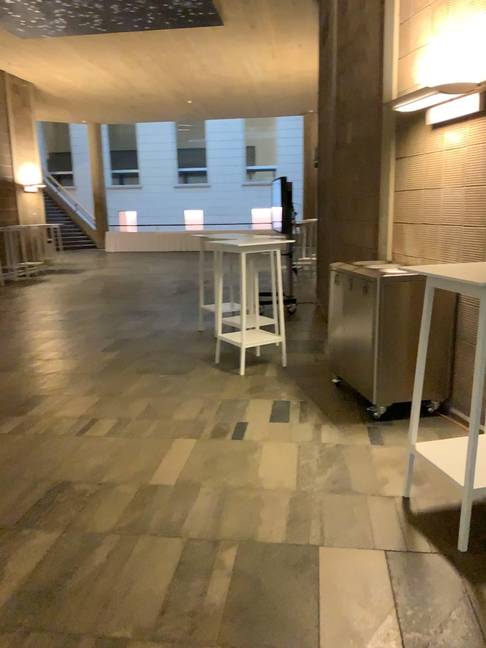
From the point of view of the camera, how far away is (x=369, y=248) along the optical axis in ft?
16.1

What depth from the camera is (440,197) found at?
374cm

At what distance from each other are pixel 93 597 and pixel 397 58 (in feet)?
13.6

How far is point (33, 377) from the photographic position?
4746 mm

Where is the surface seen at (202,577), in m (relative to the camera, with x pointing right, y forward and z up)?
(-0.16, 2.18, -1.05)

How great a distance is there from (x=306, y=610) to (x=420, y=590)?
46 cm

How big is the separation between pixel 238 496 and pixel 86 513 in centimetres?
76

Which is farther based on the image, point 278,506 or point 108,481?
point 108,481

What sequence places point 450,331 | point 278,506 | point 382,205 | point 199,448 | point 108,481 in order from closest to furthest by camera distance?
1. point 278,506
2. point 108,481
3. point 199,448
4. point 450,331
5. point 382,205

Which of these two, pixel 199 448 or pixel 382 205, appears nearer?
pixel 199 448

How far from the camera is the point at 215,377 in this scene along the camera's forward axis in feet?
15.6

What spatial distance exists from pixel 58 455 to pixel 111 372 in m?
1.67

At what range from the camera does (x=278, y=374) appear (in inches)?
189

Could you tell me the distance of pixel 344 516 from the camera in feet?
8.48

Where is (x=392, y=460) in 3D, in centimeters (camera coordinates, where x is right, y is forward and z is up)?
(87, 311, -83)

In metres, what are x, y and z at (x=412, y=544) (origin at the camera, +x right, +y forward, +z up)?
(0.75, 2.36, -1.00)

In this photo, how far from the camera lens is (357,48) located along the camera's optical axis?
4.89m

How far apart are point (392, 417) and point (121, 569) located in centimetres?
221

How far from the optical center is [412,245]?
4.15 m

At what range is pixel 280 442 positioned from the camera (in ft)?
11.2

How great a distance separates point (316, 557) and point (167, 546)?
65cm

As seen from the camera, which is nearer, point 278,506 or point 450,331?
point 278,506

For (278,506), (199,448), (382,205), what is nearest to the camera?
(278,506)
